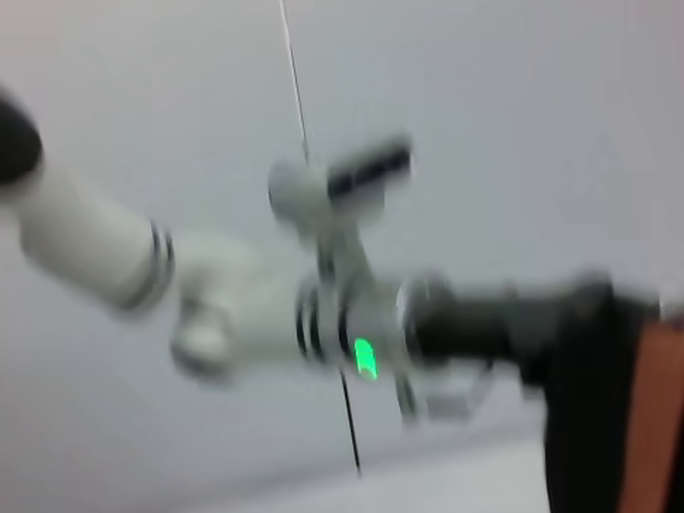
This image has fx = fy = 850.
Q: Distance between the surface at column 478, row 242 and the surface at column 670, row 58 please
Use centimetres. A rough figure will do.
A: About 27 cm
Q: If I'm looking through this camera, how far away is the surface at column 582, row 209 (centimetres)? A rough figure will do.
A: About 87 cm
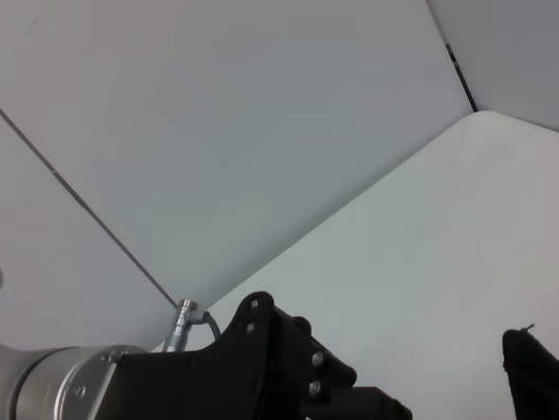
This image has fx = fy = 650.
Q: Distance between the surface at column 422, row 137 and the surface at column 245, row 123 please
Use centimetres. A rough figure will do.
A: About 21 cm
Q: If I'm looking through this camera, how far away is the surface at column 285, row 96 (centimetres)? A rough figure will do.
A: About 68 cm
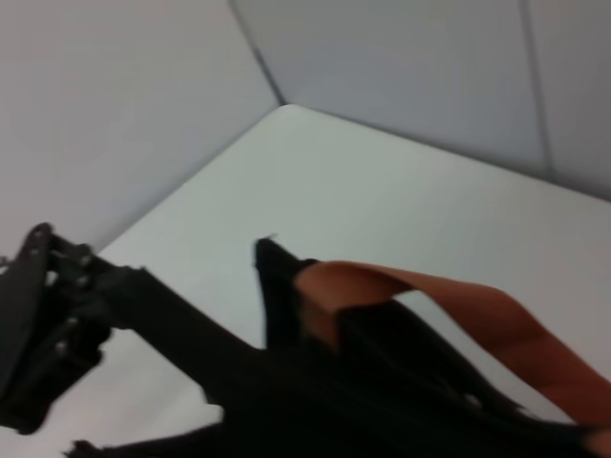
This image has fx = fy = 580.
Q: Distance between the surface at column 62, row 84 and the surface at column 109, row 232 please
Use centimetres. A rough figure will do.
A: About 19 cm
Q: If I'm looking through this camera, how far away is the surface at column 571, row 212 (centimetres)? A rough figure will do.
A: About 45 cm
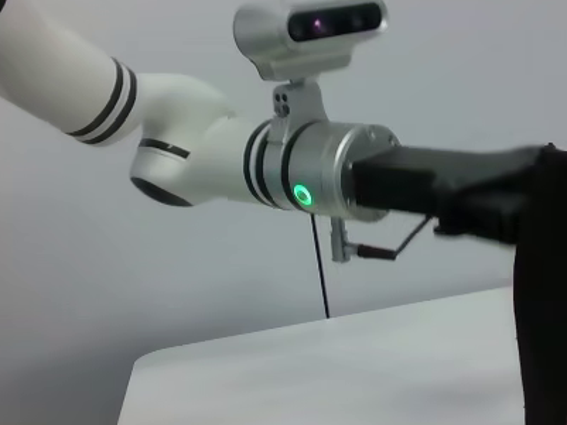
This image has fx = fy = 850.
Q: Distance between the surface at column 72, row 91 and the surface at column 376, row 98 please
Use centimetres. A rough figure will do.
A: About 39 cm
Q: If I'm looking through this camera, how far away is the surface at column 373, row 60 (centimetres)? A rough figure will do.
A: About 83 cm
